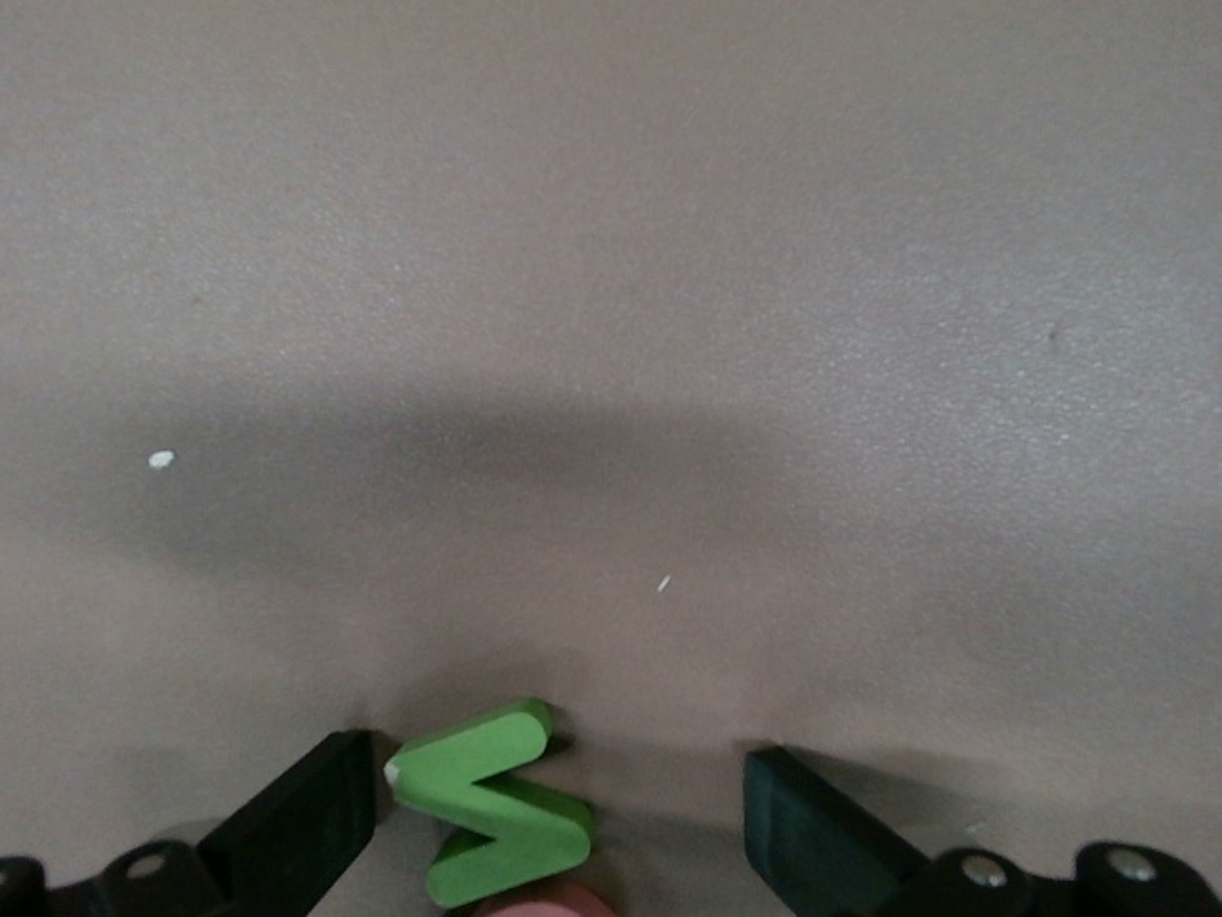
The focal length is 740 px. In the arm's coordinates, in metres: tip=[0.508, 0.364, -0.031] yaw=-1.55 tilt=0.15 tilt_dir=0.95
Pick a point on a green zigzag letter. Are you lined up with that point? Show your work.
Green zigzag letter: at (531, 830)
Where the gripper would land: (566, 730)
Error right in the image ≈ 0.000 m
Error up in the image ≈ -0.005 m
Image right, in the arm's axes = (cos(yaw), sin(yaw)) = (cos(-1.55), sin(-1.55)) = (0.021, -1.000)
Image up, in the arm's axes = (-sin(yaw), cos(yaw)) = (1.000, 0.021)
Move = error right × image right + error up × image up = 0.000 × (0.021, -1.000) + (-0.005) × (1.000, 0.021) = (-0.005, 0.000) m
New position = tip + move = (0.508, 0.364) + (-0.005, 0.000) = (0.503, 0.364) m
Length of the move = √((-0.005)² + 0.000²) = 0.005 m
Lined up (within 0.02 m)? 0.005 < 0.02, so yes
